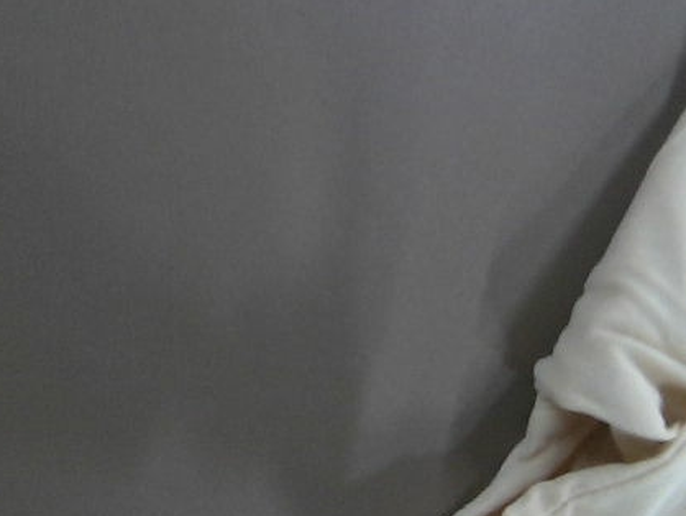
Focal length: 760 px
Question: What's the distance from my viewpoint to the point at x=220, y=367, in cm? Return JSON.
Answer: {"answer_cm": 16.8}

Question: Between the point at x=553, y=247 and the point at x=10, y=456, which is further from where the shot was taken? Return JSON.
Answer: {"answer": "point at x=553, y=247"}

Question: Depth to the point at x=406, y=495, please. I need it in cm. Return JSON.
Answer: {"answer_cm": 18.1}

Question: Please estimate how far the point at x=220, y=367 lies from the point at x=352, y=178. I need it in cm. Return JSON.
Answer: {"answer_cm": 5.1}

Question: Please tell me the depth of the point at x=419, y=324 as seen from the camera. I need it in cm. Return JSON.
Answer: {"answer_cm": 18.0}

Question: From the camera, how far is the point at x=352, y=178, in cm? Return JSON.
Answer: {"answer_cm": 17.5}

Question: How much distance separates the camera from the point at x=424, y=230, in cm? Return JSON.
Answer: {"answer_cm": 17.9}

